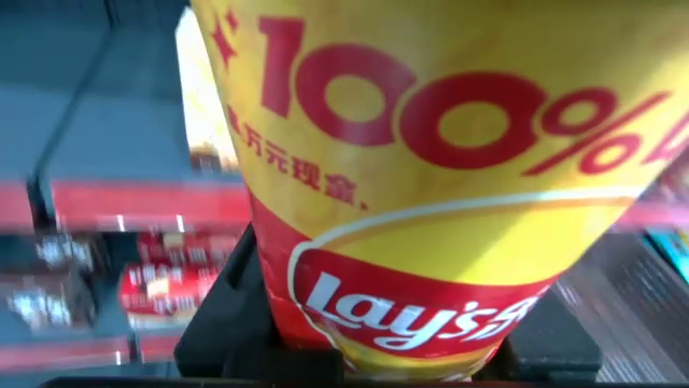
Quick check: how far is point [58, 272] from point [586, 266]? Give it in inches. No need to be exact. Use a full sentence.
The vector from point [58, 272] to point [586, 266] has a length of 32 inches.
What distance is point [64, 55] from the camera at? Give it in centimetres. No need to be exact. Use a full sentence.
The distance from the camera to point [64, 55] is 39 centimetres.
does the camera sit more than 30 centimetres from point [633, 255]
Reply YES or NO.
YES
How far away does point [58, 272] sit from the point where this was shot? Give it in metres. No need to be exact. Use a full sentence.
Point [58, 272] sits 0.50 metres from the camera.
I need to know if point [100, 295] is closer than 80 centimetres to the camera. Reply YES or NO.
YES
